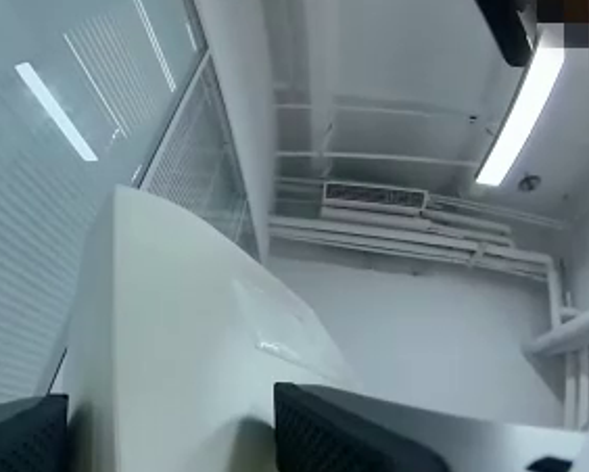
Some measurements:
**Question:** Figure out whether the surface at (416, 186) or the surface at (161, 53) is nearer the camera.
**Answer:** The surface at (161, 53).

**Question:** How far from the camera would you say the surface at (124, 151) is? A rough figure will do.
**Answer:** Approx. 76 centimetres.

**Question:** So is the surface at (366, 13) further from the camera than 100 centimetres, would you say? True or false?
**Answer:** True.

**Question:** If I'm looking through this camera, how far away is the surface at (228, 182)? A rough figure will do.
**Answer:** Approx. 177 centimetres.

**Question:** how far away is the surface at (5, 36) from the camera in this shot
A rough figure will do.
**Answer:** Approx. 33 centimetres.

